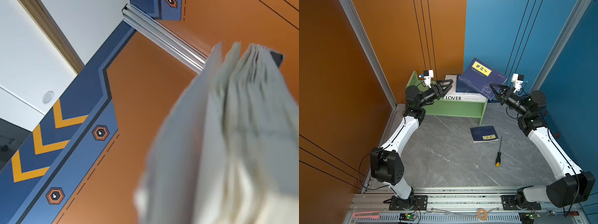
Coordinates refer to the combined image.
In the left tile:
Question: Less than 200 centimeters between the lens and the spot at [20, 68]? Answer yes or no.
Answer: No.

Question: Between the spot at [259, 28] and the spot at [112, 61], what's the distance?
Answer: Approximately 47.2 centimeters.

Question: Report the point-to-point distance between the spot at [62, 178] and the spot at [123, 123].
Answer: Approximately 21.5 centimeters.

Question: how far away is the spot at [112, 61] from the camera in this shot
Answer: Approximately 90.7 centimeters.

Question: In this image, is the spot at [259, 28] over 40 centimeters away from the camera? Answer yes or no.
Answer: Yes.

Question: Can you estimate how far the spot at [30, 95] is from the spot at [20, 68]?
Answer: Approximately 32.0 centimeters.

